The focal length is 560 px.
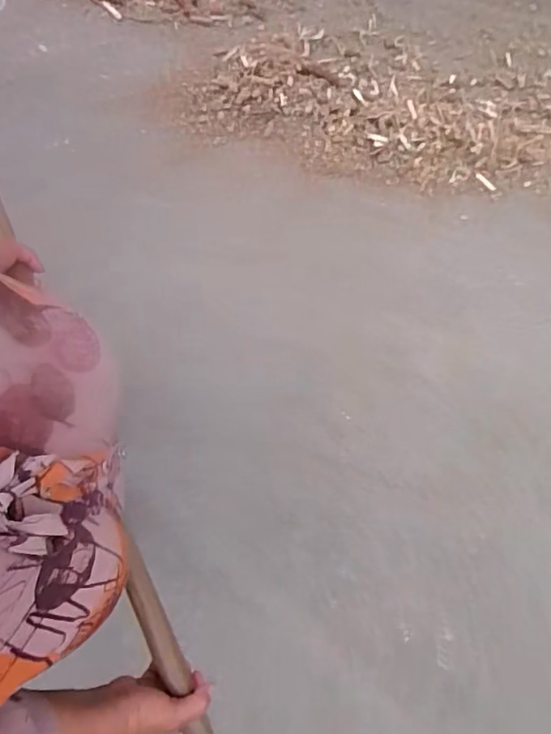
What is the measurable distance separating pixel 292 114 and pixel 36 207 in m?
0.853

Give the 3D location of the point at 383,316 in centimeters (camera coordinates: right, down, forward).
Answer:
(31.8, -14.7, 176.6)

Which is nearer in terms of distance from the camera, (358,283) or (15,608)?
(15,608)

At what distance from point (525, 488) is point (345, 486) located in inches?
20.02

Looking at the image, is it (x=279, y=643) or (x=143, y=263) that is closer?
(x=279, y=643)

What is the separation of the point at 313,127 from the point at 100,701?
1.728 m

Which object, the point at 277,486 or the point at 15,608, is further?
the point at 277,486

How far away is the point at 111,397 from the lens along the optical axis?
0.416 meters

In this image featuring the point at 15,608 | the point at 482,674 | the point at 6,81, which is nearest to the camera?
the point at 15,608

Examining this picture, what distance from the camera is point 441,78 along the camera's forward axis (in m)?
2.030

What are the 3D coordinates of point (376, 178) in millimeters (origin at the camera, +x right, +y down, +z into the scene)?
(308, -591, 1861)

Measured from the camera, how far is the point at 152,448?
1484 millimetres

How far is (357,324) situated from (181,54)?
106.0cm

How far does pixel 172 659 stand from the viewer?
620 millimetres

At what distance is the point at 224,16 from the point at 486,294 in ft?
4.174

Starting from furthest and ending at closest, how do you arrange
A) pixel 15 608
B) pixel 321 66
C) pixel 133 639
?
pixel 321 66 → pixel 133 639 → pixel 15 608

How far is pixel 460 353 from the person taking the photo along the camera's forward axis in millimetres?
1762

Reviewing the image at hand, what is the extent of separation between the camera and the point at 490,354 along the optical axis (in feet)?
5.804

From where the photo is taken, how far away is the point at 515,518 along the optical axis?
1605 millimetres

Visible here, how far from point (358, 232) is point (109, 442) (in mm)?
1549

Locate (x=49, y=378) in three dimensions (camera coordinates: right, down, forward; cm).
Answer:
(-13.9, 0.8, 32.9)

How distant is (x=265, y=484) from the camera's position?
1.479m

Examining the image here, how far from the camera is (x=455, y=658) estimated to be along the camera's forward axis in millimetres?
1444
